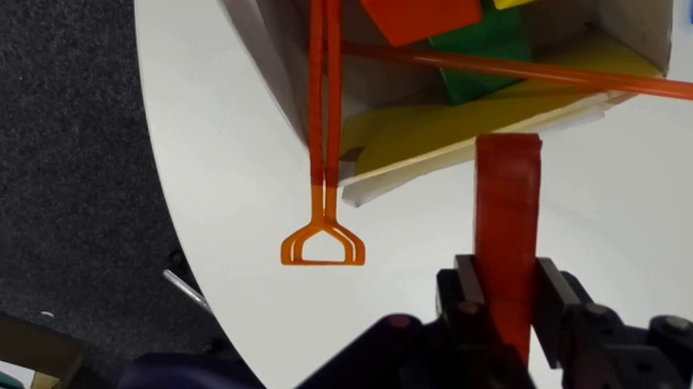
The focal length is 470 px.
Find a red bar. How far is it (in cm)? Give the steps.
Position in the image: (508, 203)
Endpoints: (474, 248), (535, 248)
Size in the image = 535 - 474 = 61 px
Physical size ≈ 2.0 cm
Distance = focal length · physical size / size in the image = 470 · 2.0 / 61 = 15.4 cm
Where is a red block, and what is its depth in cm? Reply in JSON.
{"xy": [422, 12], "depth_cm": 21.9}
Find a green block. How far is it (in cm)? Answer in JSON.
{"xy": [493, 35], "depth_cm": 25.1}
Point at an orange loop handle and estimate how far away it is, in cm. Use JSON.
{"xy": [322, 218], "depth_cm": 24.9}
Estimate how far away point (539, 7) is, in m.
0.290
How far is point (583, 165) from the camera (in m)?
0.353
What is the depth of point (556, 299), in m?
0.140
